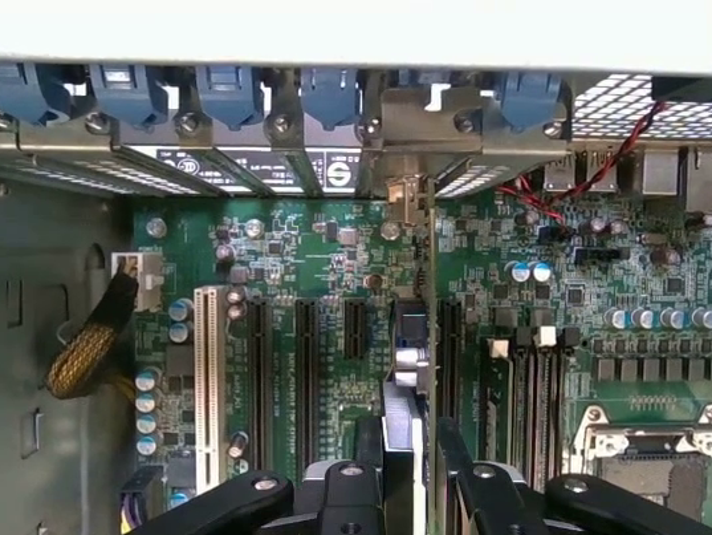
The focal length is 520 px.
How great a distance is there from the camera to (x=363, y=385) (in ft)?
0.75

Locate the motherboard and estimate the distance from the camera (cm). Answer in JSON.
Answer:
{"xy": [578, 268], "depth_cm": 22.8}

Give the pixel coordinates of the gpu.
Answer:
(403, 416)

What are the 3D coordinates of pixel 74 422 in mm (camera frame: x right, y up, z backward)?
(-104, -57, -192)

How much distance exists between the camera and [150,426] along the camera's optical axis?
8.66 inches

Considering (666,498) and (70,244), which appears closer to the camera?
(70,244)

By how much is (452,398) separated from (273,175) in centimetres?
12.4

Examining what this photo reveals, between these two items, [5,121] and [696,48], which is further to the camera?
[5,121]

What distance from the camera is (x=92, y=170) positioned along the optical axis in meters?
0.15

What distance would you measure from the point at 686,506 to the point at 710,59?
231 mm

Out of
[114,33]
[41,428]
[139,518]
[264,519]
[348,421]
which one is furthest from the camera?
[348,421]

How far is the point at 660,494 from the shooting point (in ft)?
0.76

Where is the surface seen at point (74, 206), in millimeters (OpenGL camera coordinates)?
(-102, 22, -191)

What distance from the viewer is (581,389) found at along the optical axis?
0.23 meters

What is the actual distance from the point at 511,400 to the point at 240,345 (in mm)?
120

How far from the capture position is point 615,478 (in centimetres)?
23.0

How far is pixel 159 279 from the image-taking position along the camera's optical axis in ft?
0.72

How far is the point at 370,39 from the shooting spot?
0.07 metres

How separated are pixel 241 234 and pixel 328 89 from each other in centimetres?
13.2
